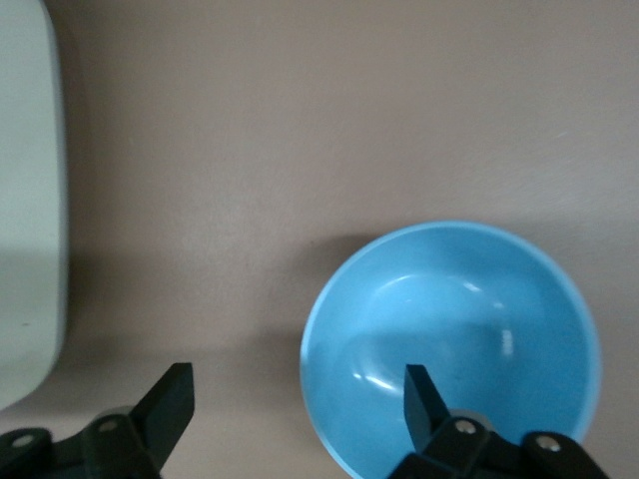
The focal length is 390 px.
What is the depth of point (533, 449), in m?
0.096
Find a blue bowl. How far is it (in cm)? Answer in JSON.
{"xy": [457, 298], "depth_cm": 21.8}
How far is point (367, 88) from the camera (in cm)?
22.9
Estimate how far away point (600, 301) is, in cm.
23.2
